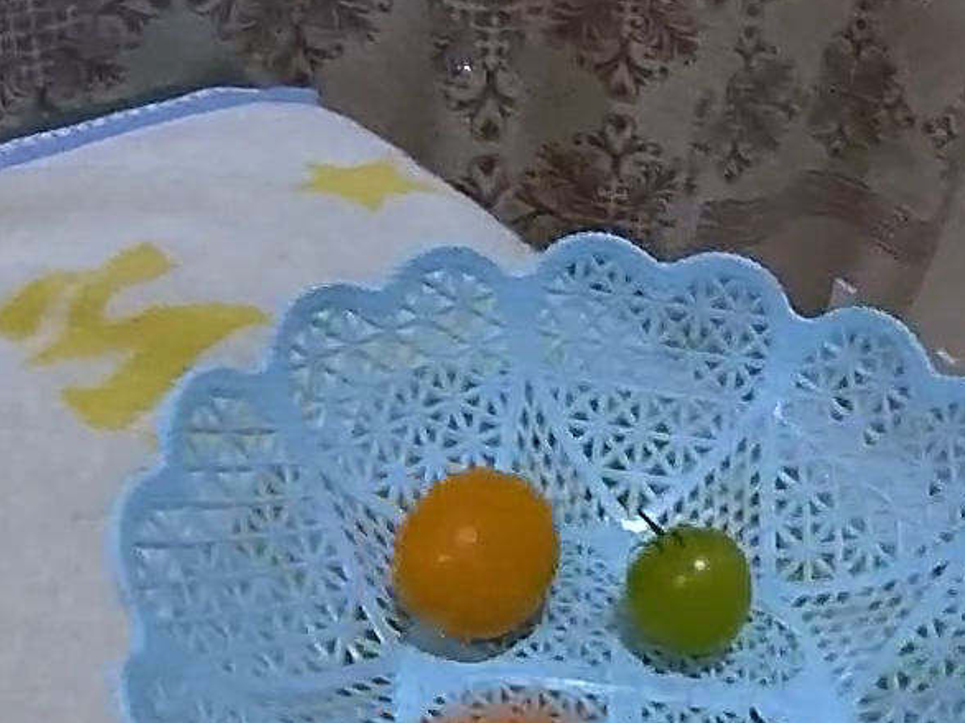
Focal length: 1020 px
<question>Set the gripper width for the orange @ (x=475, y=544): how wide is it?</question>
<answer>roughly 37 mm</answer>
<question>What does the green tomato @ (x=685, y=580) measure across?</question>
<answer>roughly 29 mm</answer>
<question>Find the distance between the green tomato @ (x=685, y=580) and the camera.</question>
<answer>roughly 222 mm</answer>
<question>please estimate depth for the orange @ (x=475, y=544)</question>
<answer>roughly 226 mm</answer>
